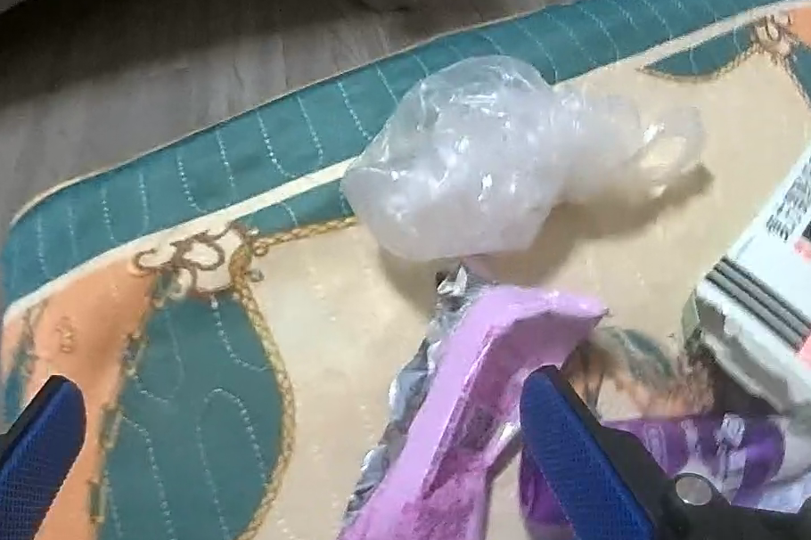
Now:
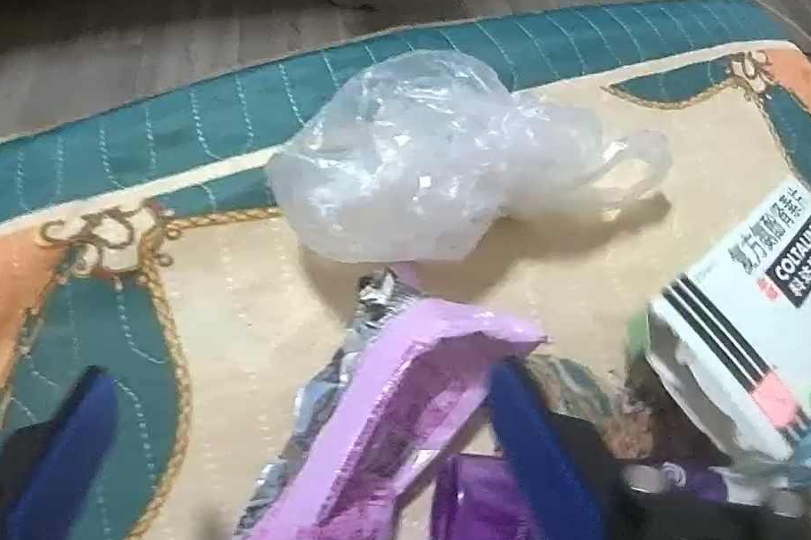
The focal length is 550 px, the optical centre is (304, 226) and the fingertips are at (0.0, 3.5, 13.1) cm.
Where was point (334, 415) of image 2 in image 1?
[426, 400]
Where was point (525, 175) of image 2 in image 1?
[575, 165]
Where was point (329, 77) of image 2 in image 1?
[386, 91]
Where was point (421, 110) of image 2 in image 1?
[477, 115]
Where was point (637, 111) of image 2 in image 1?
[672, 89]
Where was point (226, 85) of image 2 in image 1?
[290, 107]
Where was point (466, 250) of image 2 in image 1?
[530, 238]
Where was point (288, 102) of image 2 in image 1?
[351, 118]
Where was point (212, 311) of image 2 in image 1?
[305, 317]
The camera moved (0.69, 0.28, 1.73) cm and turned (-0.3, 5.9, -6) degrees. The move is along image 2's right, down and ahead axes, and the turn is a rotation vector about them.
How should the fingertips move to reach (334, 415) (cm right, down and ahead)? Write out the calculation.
In image 1: (426, 400)
Lens distortion: too large to triangulate
Depth by eye ≈ 13.8 cm
Right of the camera ≈ 0.8 cm
Down from the camera ≈ 5.0 cm
From the fingertips = (right, down, depth) - fingertips = (0.8, 5.0, 13.8) - (0.0, 3.5, 13.1) = (0.8, 1.5, 0.7) cm
Between the fingers? maybe
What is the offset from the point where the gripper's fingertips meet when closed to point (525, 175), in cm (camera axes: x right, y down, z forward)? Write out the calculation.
In image 1: (575, 165)
Lens distortion: noticeable, but triangulation still works here
Without the rotation = (575, 165) rotated by (0.3, -5.9, 6) degrees = (513, 189)
Disparity in y = 189 - 175 = 14 px
Pixels from centre = 189 - 226 = -37 px
Depth = (focal length * move down - pixels from centre * move ahead) / disparity = (550 * 0.28 - (-37) * 1.73) / 14 = (154 - (-64.01)) / 14 = 218.01 / 14 = 15.6 cm
Right of the camera ≈ 6.7 cm
Down from the camera ≈ -1.5 cm
From the fingertips = (right, down, depth) - fingertips = (6.7, -1.5, 15.6) - (0.0, 3.5, 13.1) = (6.7, -5.0, 2.5) cm
Between the fingers? no
